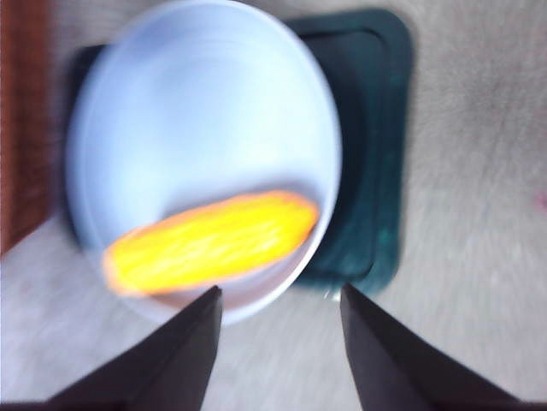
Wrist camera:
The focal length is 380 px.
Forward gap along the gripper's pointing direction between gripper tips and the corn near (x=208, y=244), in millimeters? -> About 89 mm
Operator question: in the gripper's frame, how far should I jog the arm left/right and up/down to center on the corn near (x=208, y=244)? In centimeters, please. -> Left 4.1 cm / down 2.7 cm
